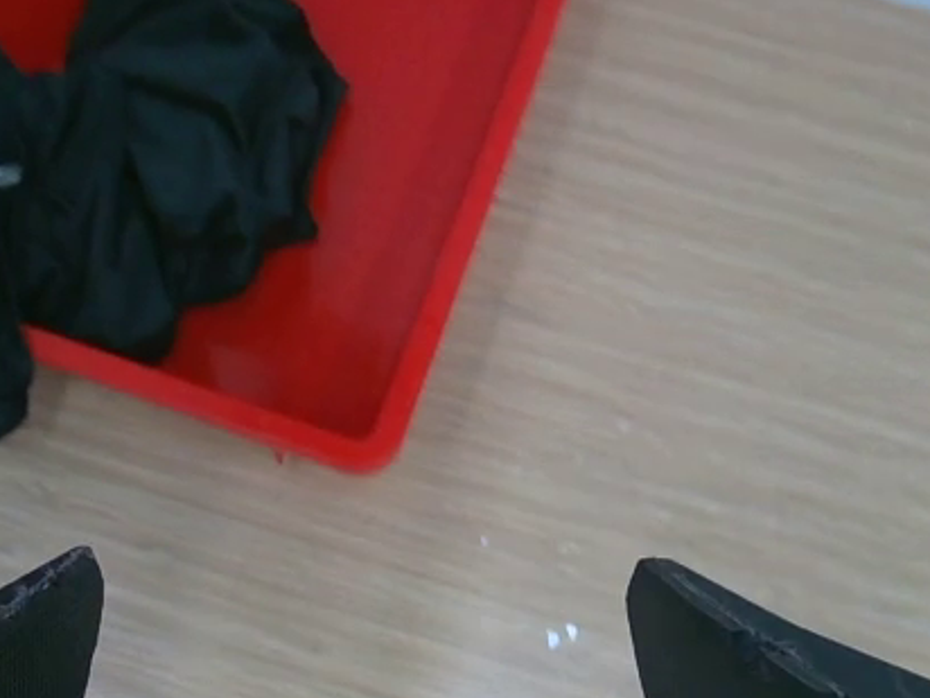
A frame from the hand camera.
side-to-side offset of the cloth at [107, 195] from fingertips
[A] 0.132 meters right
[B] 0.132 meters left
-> B
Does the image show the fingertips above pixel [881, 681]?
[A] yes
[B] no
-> A
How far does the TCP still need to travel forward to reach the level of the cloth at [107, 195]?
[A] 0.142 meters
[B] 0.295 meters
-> B
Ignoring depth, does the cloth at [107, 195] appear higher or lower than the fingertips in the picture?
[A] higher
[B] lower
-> A
